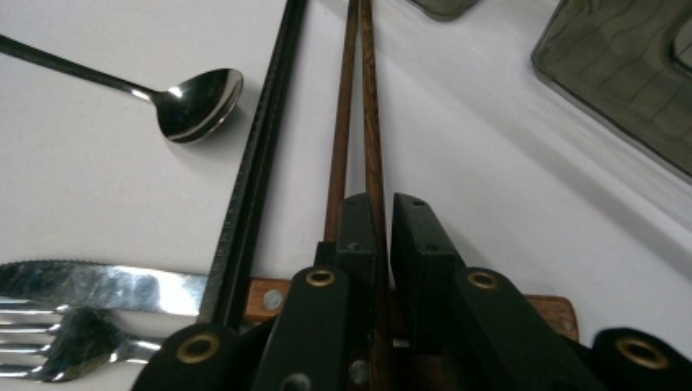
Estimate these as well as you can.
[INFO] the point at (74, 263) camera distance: 12.3 centimeters
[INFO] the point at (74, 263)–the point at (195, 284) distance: 4.6 centimeters
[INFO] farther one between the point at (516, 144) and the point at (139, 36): the point at (139, 36)
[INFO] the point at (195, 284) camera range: 11.7 centimeters
